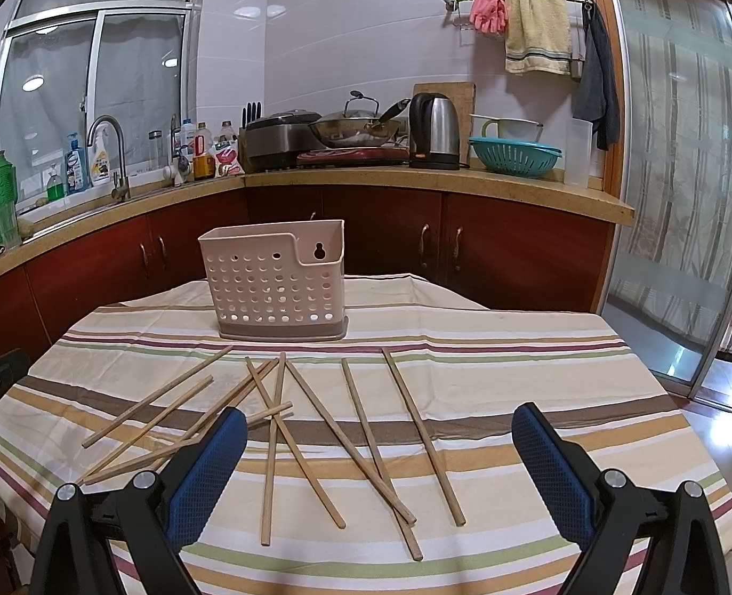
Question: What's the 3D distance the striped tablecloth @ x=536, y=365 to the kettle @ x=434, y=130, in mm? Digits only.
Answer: 692

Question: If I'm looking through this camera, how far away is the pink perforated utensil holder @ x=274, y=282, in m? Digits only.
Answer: 0.393

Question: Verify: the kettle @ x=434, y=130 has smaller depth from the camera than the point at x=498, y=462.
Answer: No.

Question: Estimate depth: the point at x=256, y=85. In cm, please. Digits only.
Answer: 151.4

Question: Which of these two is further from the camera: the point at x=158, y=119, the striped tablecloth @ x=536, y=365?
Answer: point at x=158, y=119

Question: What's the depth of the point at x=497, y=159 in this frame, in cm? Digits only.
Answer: 86.3

